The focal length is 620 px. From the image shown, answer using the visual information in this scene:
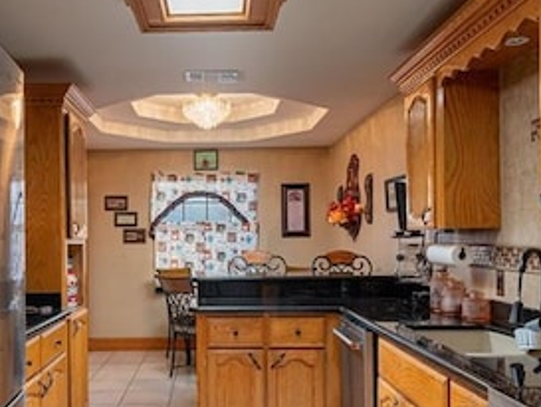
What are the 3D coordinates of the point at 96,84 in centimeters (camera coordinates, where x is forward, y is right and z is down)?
(398, -115, -77)

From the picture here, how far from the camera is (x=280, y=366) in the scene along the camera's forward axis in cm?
371

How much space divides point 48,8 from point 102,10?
23cm

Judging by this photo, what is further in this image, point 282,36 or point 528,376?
point 282,36

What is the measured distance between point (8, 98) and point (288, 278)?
106 inches

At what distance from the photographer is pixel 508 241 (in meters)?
3.06

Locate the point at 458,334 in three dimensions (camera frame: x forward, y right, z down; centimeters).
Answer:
(290, 84, 60)

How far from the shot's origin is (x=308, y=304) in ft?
12.9

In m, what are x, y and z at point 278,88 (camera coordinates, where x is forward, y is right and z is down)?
(4.33, 0.03, -0.78)

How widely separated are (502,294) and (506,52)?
43.9 inches

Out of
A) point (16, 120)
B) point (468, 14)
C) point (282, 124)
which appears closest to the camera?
point (16, 120)

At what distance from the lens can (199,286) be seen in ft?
13.0

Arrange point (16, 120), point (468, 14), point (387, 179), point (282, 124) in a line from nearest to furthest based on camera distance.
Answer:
point (16, 120) < point (468, 14) < point (387, 179) < point (282, 124)

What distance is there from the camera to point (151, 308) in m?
7.11

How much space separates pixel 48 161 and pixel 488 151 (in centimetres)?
252

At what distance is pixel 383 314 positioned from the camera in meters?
3.43

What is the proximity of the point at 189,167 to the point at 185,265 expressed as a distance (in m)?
1.15

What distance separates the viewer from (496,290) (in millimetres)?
3142

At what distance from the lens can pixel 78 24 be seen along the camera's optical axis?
2.90 metres

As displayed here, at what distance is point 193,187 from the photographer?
7.28m

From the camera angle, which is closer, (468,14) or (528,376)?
(528,376)

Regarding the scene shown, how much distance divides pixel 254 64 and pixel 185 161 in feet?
12.1

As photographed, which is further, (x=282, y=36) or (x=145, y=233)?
(x=145, y=233)
